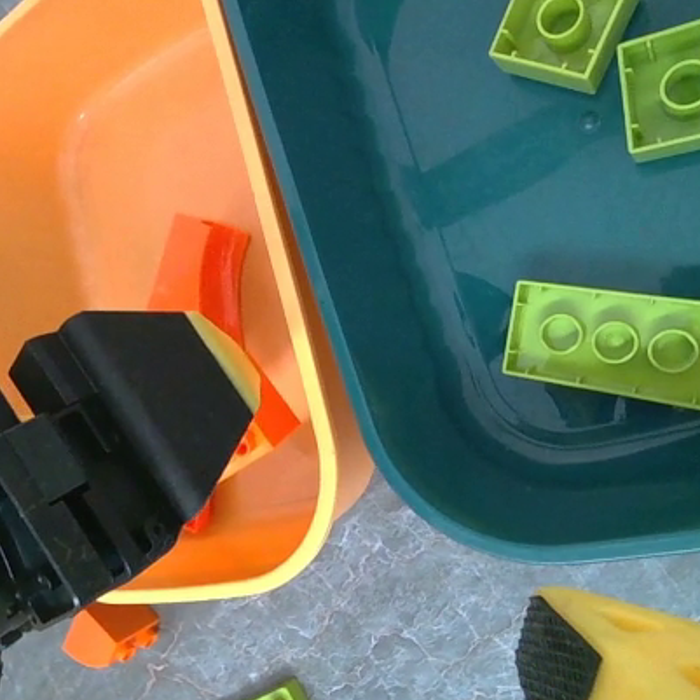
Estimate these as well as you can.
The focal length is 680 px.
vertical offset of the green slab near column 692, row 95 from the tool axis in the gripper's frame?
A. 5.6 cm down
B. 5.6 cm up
B
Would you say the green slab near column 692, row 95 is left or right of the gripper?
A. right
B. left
A
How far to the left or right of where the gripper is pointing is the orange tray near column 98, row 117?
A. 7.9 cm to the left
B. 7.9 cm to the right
A
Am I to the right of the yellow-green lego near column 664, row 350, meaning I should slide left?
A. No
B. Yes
A
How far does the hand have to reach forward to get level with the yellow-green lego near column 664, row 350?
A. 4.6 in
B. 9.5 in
A
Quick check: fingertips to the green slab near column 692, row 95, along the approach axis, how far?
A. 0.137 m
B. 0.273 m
A
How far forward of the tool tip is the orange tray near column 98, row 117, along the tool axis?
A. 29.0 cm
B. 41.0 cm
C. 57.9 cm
A
